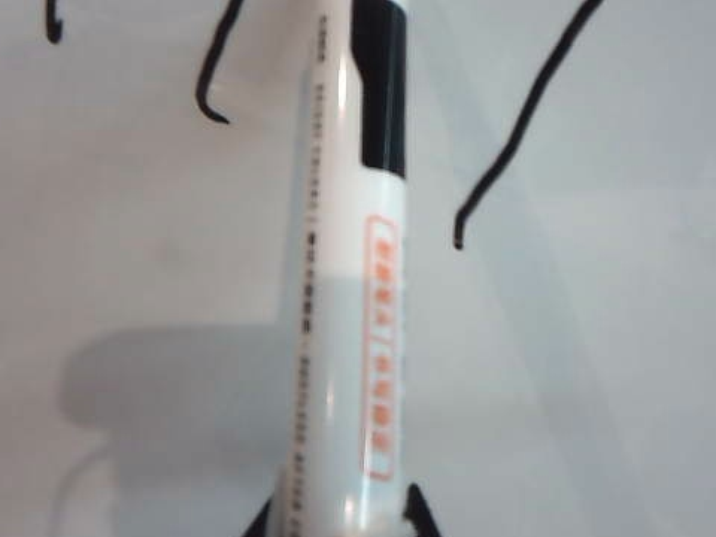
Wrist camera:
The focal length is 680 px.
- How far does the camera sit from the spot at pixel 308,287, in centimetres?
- 9.6 cm
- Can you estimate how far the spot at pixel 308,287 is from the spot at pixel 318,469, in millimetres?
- 24 mm
